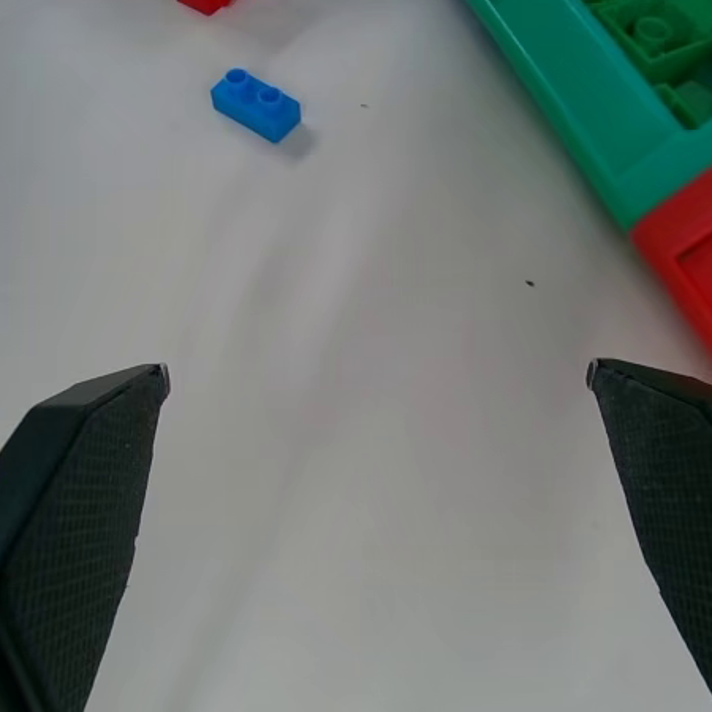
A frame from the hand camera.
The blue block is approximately 0.7 in in width.
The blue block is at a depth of 9.1 in.
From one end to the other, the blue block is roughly 1.3 in.
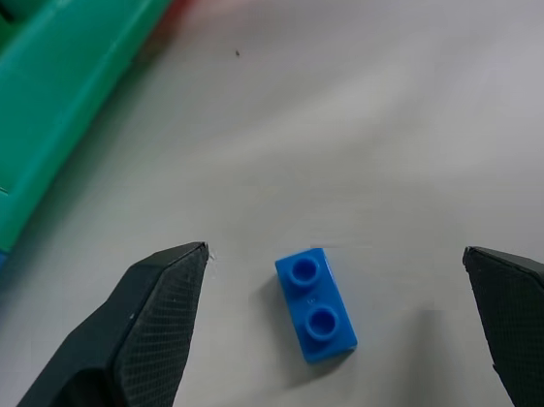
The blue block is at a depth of 4.8 in.
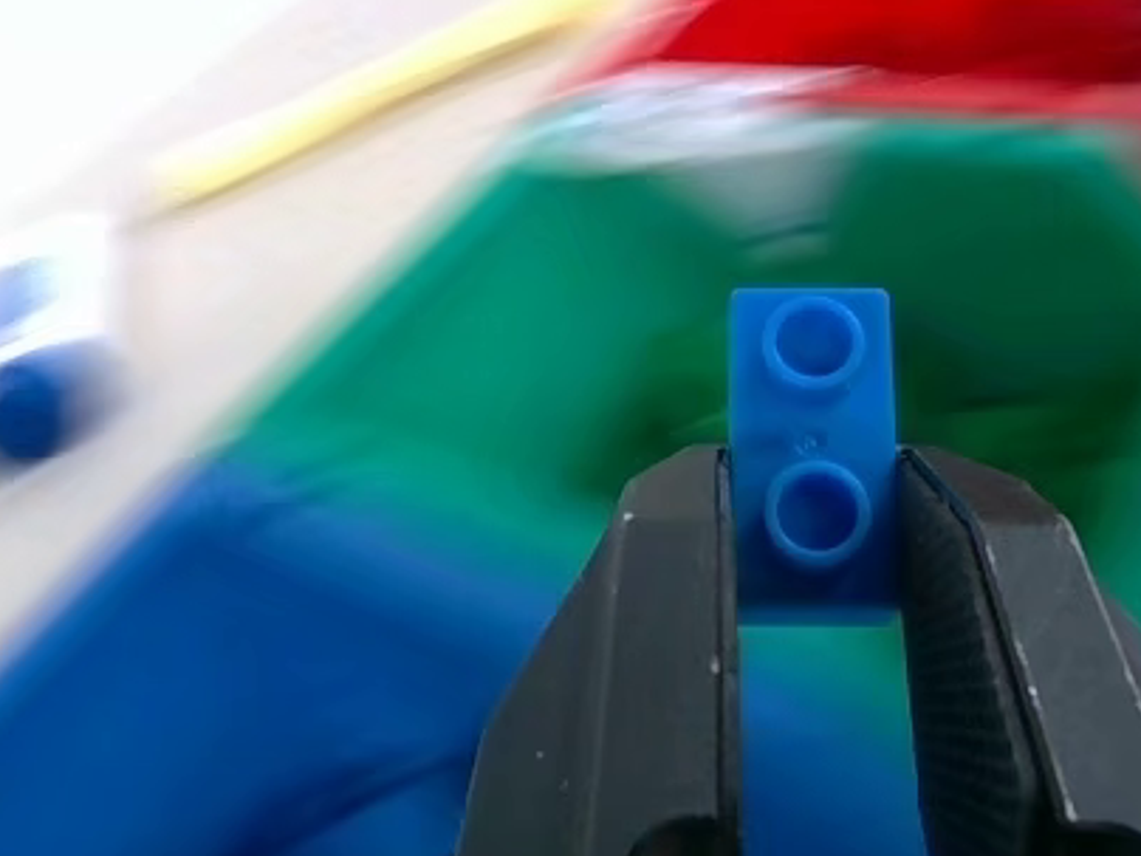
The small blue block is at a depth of 3.8 in.
